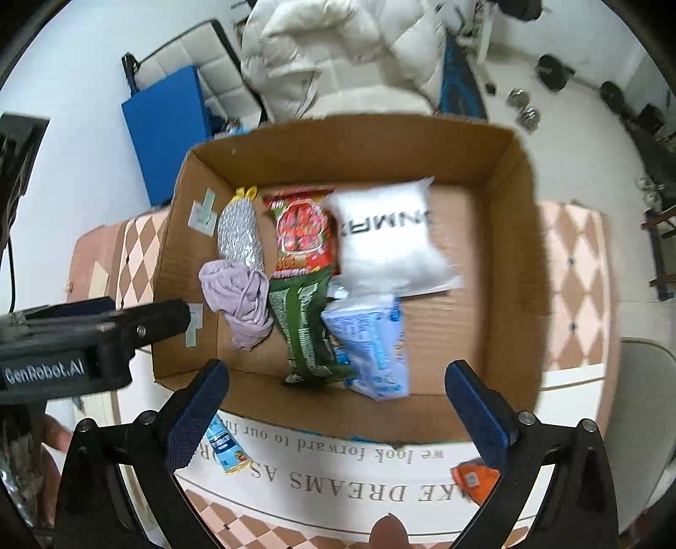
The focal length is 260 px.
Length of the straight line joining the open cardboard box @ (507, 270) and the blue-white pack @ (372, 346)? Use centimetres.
I get 14.5 cm.

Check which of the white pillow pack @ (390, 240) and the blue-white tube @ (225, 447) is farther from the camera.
It would be the blue-white tube.

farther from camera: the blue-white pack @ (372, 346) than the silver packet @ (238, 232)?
no

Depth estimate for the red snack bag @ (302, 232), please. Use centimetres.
Somewhere near 24.9 cm.

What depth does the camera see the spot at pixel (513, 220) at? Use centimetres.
That's 19.2 cm.

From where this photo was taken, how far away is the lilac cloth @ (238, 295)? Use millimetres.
The lilac cloth @ (238, 295) sits about 223 mm away.

